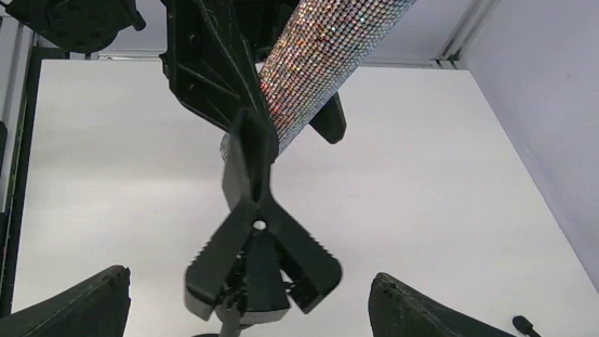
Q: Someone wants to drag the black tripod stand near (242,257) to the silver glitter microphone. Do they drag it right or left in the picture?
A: Right.
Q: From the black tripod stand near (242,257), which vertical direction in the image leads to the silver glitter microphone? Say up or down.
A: Up.
